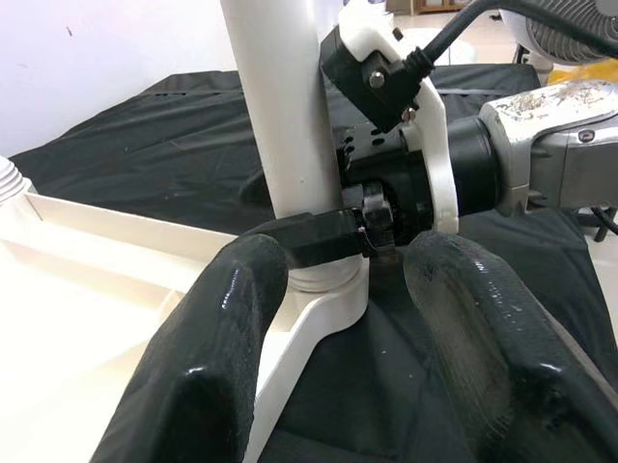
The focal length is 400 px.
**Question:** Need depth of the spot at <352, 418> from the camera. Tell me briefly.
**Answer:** Approximately 20.8 centimeters.

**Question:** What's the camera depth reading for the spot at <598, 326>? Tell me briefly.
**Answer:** Roughly 22.9 centimeters.

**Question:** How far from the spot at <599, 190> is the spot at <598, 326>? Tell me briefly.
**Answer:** The distance is about 10.2 centimeters.

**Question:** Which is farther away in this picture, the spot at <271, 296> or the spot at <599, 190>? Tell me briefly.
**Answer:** The farther one is the spot at <599, 190>.

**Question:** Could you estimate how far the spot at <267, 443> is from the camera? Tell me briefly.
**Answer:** Estimated at 20.2 centimeters.

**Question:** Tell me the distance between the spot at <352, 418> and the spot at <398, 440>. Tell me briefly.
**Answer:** Close to 2.6 centimeters.

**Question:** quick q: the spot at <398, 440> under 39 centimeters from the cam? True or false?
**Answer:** True.

